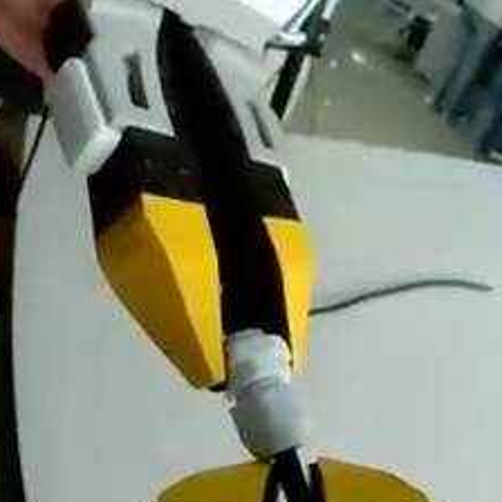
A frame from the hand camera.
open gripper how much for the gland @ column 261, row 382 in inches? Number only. 0.6
